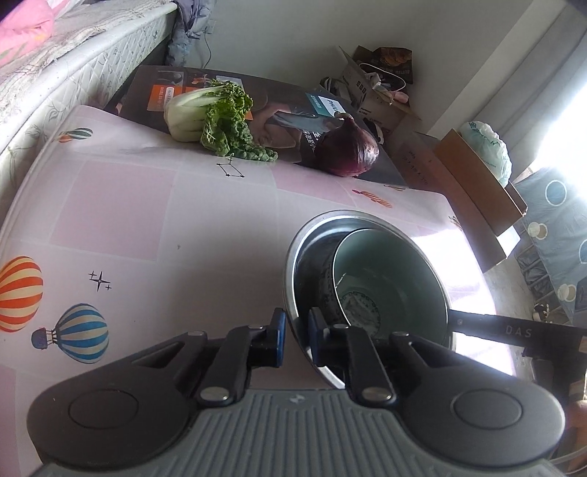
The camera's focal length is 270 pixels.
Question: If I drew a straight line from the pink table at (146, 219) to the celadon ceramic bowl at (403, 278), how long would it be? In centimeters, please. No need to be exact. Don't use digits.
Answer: twenty-three centimetres

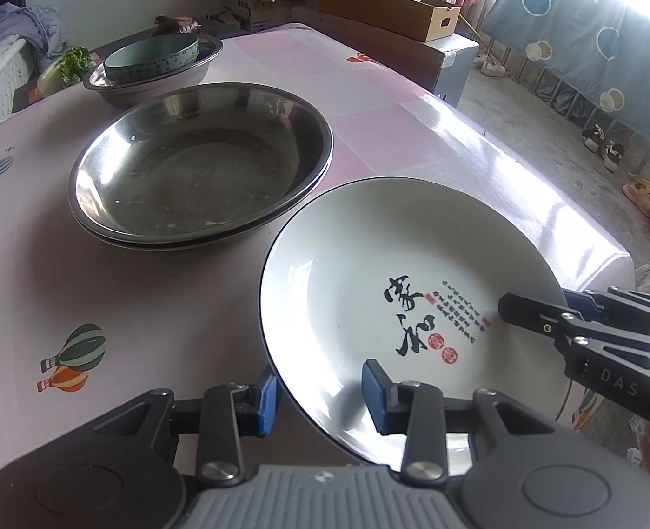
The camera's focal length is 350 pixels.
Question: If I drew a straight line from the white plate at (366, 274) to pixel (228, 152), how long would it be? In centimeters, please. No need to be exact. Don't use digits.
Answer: sixteen centimetres

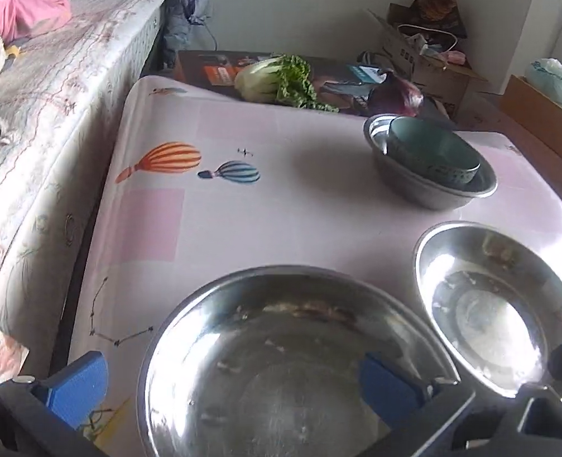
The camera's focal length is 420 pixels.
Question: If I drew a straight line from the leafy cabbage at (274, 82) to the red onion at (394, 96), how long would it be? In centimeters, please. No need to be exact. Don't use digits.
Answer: twenty-one centimetres

